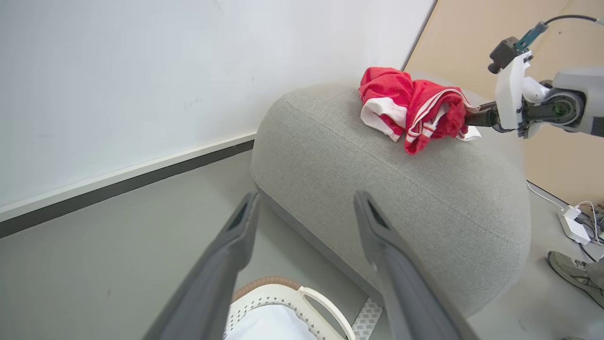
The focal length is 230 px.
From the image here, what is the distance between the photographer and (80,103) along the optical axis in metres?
0.407

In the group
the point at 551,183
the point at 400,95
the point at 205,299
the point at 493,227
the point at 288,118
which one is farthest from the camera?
the point at 551,183

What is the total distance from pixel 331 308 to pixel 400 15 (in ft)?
4.485

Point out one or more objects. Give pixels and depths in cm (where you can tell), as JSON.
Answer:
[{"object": "seat", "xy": [401, 188], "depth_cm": 37.6}, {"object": "white power strip", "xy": [572, 224]}]

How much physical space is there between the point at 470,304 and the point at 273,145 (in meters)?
0.454

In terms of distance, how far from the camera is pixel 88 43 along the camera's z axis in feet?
1.197

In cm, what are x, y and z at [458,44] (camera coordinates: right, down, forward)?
(90.7, -79.2, 128.3)

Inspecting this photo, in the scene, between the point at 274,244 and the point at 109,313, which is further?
the point at 274,244

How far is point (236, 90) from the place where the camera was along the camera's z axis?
2.170ft

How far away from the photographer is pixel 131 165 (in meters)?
0.555

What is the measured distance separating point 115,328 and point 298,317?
313mm

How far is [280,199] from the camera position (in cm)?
53.8

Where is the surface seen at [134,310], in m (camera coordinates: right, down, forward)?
(-0.305, 0.234, 0.399)

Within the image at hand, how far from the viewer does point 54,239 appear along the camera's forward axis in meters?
0.444

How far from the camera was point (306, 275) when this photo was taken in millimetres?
547

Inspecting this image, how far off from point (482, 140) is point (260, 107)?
63.2cm

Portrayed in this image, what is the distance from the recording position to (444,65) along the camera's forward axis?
1366mm

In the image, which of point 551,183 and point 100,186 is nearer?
point 100,186
